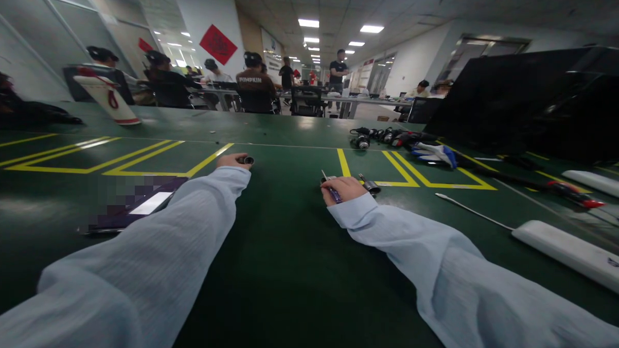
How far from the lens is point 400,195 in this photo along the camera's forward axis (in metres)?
0.363

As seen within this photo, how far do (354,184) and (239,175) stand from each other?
0.225 meters

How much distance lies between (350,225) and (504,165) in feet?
2.346

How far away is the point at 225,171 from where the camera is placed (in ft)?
1.052

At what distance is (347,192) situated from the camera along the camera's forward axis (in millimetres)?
247

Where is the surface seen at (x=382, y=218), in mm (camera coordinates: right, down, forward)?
(103, 82, 216)

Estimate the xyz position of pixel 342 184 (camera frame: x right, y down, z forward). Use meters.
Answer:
(0.056, 0.023, 0.264)

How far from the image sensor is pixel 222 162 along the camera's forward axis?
1.213 feet

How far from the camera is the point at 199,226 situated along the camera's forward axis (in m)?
0.222

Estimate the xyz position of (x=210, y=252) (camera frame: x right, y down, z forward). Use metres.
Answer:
(-0.128, 0.136, 0.212)

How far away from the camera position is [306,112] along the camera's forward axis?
250.2 cm

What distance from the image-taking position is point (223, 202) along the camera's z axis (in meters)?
0.277

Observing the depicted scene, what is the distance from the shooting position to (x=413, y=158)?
0.557 meters

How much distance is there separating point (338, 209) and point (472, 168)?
0.577m

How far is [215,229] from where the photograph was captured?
9.23 inches
